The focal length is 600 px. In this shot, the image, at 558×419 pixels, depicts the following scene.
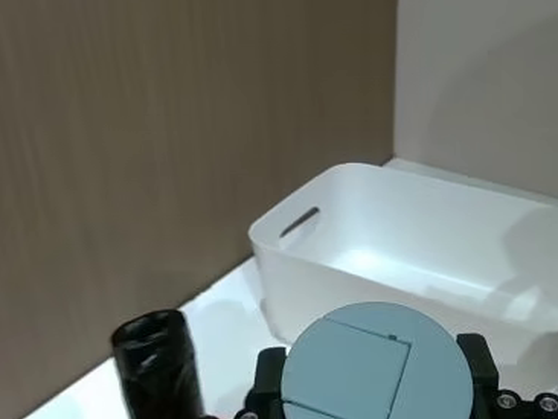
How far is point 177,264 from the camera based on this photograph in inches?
25.55

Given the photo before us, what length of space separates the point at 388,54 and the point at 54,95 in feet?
1.715

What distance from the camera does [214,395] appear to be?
1.823 ft

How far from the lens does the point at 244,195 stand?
2.302 feet

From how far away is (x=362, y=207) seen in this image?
0.694 metres

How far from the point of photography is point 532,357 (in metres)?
0.430

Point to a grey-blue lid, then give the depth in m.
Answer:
(369, 396), 0.163 m

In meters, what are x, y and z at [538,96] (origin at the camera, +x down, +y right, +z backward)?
(-0.151, 0.349, -0.767)

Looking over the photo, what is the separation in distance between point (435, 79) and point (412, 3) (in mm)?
115

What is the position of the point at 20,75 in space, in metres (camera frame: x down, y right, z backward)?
(-0.100, -0.191, -0.462)

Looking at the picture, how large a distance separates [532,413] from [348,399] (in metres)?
0.049

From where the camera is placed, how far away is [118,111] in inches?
21.12

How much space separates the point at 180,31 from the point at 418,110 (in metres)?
0.452

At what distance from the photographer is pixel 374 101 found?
869 millimetres

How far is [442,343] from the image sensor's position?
0.553 feet

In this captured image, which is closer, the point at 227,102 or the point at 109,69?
the point at 109,69

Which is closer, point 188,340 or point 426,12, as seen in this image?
point 188,340

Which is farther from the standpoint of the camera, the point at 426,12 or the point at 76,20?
the point at 426,12
